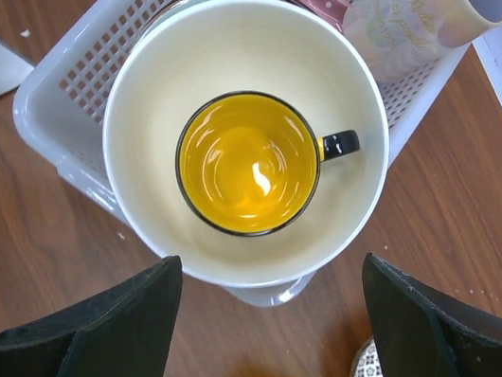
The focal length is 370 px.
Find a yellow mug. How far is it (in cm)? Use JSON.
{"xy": [251, 154], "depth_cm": 26.6}
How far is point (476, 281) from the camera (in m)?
0.430
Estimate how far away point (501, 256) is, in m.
0.439
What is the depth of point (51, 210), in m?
0.367
